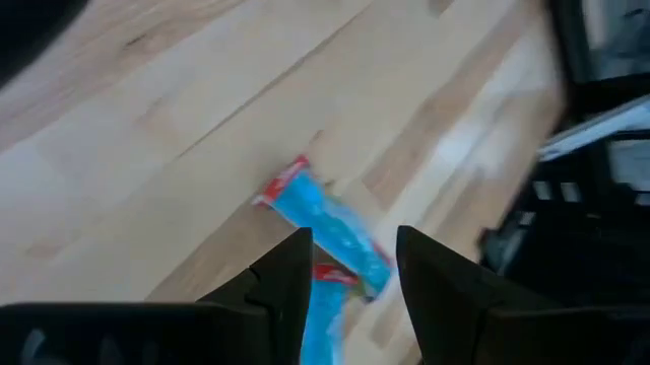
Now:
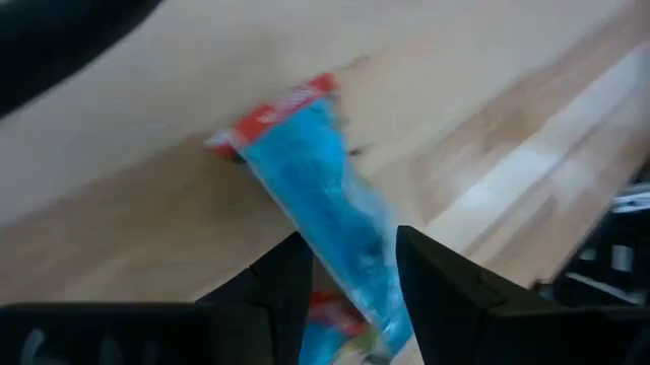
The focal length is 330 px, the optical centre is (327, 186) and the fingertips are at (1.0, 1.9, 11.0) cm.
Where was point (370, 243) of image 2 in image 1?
[347, 233]
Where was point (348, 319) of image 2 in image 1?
[345, 278]
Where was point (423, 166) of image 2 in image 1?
[374, 177]
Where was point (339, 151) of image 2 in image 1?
[318, 193]
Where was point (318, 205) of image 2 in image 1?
[313, 221]
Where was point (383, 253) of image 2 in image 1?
[356, 237]
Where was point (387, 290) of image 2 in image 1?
[365, 255]
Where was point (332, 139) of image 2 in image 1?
[313, 189]
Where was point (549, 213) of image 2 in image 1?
[482, 177]
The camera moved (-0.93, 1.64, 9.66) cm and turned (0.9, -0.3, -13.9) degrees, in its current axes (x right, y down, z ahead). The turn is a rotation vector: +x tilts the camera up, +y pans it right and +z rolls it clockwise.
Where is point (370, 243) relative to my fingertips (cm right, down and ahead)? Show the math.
In image 1: (347, 233)
Lens distortion: small
With the camera's turn undone = (347, 233) rotated by (-0.9, 0.3, 13.9) degrees = (336, 242)
Disparity in x = 336 - 370 = -34 px
Pixels from centre = 336 - 327 = 9 px
Depth = (focal length × move right - pixels from centre × move ahead) / disparity = (330 × (-0.93) - 9 × 9.66) / (-34) = (-306.9 - 86.94) / (-34) = -393.84 / (-34) = 11.6 cm
Right of the camera = (x - centre x) × depth / focal length = (370 - 327) × 11.6 / 330 = 1.5 cm
Down from the camera = (y - centre y) × depth / focal length = (243 - 186) × 11.6 / 330 = 2.0 cm
Offset = (right, down, depth) - fingertips = (1.5, 2.0, 11.6) - (1.0, 1.9, 11.0) = (0.5, 0.1, 0.6) cm
If I closed now, would that point be between the fingertips? maybe
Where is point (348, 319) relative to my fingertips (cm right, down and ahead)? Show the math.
In image 1: (345, 278)
Lens distortion: small
With the camera's turn undone = (345, 278) rotated by (-0.9, 0.3, 13.9) degrees = (323, 285)
Disparity in y = 285 - 319 = -34 px
Pixels from centre = 285 - 186 = 99 px
Depth = (focal length × move down - pixels from centre × move ahead) / disparity = (330 × 1.64 - 99 × 9.66) / (-34) = (541.2 - 956.34) / (-34) = -415.14 / (-34) = 12.2 cm
Right of the camera = (x - centre x) × depth / focal length = (348 - 327) × 12.2 / 330 = 0.8 cm
Down from the camera = (y - centre y) × depth / focal length = (319 - 186) × 12.2 / 330 = 4.9 cm
Offset = (right, down, depth) - fingertips = (0.8, 4.9, 12.2) - (1.0, 1.9, 11.0) = (-0.2, 3.0, 1.2) cm
If I closed now, would that point be between the fingertips? no
